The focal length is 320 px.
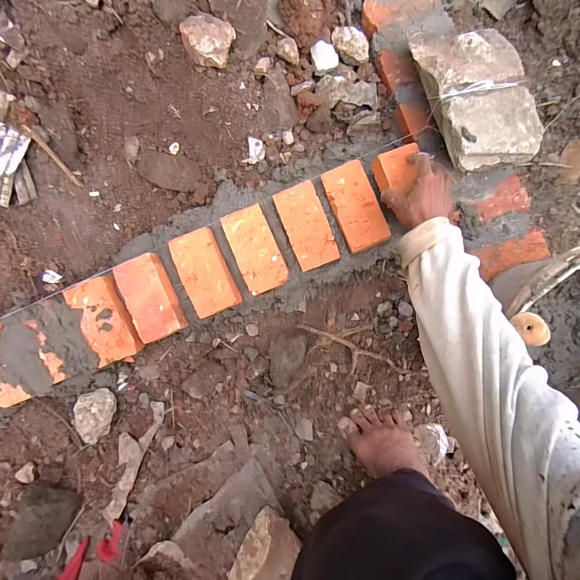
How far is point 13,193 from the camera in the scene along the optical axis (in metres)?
0.573

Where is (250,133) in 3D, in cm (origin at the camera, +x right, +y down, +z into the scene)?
(-7.0, -28.2, 57.8)

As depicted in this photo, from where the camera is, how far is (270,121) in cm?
57.8

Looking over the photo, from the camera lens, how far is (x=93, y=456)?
709 mm

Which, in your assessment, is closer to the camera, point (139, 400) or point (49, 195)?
point (49, 195)

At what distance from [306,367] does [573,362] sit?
1.539 ft

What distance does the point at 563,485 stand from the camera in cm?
18.5

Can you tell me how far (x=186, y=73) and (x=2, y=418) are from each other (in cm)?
77.1

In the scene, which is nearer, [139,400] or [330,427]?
[330,427]

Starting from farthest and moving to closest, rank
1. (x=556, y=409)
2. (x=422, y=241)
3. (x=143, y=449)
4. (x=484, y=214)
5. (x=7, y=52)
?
(x=143, y=449)
(x=484, y=214)
(x=7, y=52)
(x=422, y=241)
(x=556, y=409)

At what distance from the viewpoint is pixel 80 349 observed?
614 mm

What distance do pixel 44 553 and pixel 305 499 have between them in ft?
1.751

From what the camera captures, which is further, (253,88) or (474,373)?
(253,88)

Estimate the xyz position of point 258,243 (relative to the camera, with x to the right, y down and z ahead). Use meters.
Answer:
(-0.057, -0.086, 0.599)

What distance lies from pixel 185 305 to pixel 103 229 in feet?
0.715

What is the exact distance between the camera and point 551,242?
671 mm

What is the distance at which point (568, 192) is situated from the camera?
25.87 inches

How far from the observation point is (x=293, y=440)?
59.5cm

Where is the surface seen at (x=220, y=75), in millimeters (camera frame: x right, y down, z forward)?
(-111, -349, 522)

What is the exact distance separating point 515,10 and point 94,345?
3.526 feet

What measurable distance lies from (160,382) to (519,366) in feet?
2.132

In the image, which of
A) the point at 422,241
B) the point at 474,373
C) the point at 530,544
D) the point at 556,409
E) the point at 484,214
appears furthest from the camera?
the point at 484,214

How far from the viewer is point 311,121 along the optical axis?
590 millimetres
